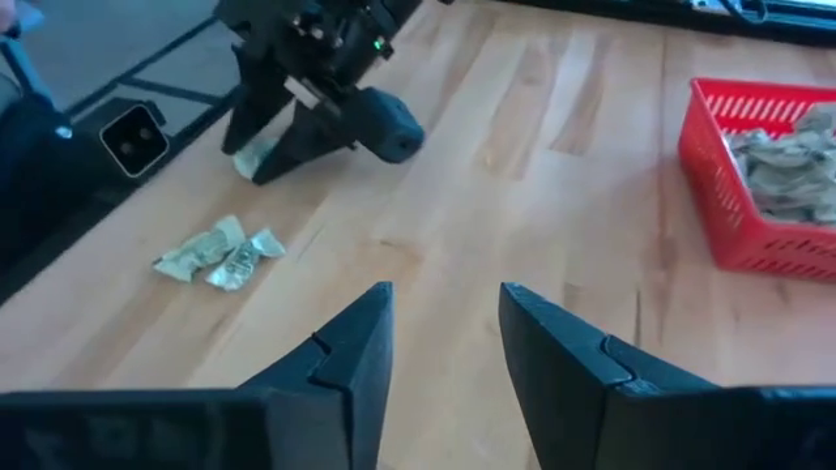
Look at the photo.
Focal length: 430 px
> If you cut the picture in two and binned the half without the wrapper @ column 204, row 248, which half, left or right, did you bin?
right
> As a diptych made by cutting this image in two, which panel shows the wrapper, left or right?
left
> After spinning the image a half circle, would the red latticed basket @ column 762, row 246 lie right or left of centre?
left
